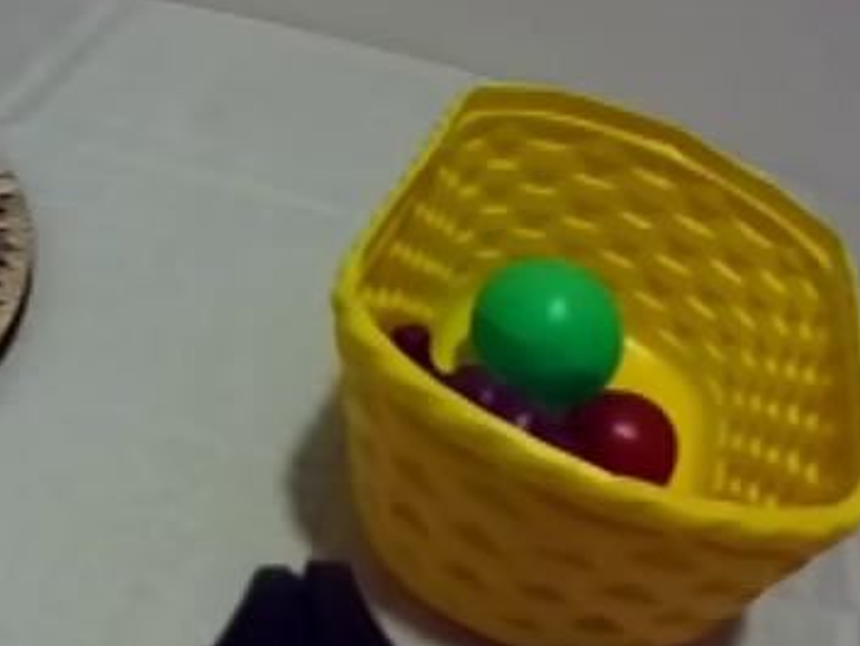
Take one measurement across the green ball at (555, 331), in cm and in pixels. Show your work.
True size ≈ 6.2 cm
Edges: (484, 290), (616, 368)
Size in the image = √((616 - 484)² + (368 - 290)²) = 153 px
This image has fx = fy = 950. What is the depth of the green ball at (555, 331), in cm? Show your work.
Depth = focal length × true size / size in the image = 950 × 6.2 / 153 = 38.5 cm
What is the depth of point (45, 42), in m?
0.540
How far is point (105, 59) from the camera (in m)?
0.537
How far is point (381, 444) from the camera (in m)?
0.275
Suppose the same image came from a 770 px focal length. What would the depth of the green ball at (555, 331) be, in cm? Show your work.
Depth = focal length × true size / size in the image = 770 × 6.2 / 153 = 31.2 cm
